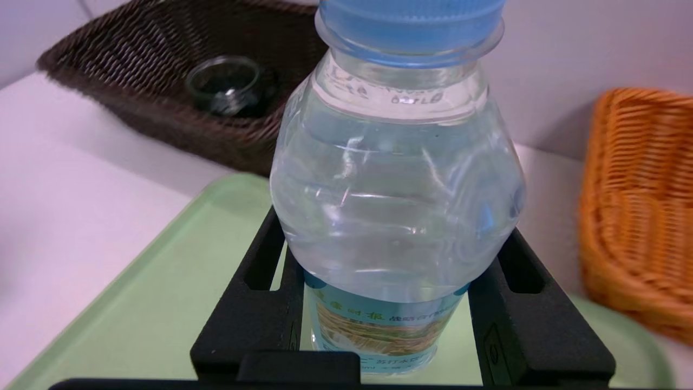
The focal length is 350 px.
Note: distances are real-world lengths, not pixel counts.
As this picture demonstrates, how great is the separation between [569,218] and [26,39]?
75.9 cm

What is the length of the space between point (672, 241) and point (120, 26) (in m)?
0.594

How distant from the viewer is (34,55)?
0.538 meters

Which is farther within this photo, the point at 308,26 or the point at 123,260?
the point at 308,26

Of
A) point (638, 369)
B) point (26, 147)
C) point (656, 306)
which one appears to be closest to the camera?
point (656, 306)

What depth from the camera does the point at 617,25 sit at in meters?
0.272

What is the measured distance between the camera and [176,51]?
46.0cm

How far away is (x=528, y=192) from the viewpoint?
342mm

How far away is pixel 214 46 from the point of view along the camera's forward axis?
438 mm

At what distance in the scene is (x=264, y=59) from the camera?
418 mm

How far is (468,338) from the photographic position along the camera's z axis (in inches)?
9.91

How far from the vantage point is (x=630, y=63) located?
0.932 feet

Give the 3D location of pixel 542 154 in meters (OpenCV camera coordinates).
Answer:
(0.206, -0.046, 0.372)

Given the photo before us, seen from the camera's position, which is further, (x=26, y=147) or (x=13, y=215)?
(x=26, y=147)

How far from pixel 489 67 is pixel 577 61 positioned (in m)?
0.073

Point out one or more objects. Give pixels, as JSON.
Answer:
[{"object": "bottle", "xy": [398, 179]}]

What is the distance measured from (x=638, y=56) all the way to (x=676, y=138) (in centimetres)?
7.6

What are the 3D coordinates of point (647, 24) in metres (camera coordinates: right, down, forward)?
(0.226, -0.131, 0.264)
